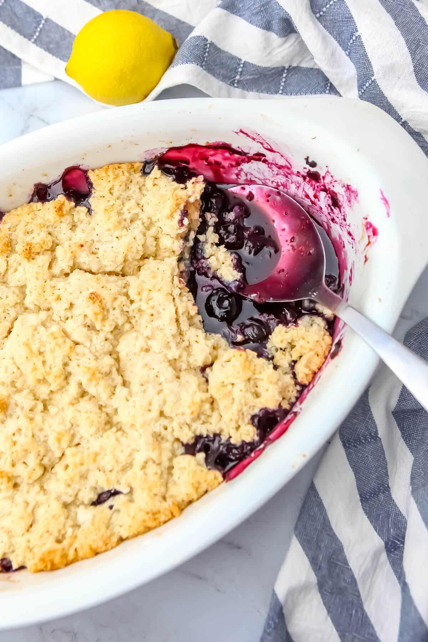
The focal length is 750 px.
Depth reading at the whole lemon? -> 475 mm.
Depth reading at point (402, 456)? -> 455 mm.
Depth reading at point (401, 82)? -> 466 mm.
Depth reading at the spoon bowl near (293, 248)? -> 458 mm.
Depth reading at point (192, 244)? -> 464 mm.
Depth reading at point (155, 378)? -> 427 mm.
